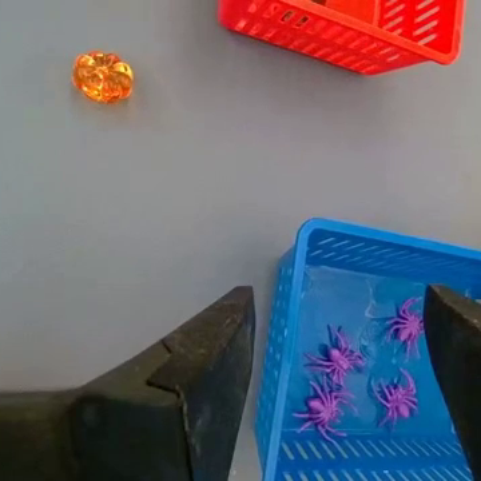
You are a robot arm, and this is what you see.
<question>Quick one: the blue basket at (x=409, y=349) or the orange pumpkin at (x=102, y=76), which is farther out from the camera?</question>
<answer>The blue basket</answer>
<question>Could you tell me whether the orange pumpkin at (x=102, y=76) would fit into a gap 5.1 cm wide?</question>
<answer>Yes</answer>
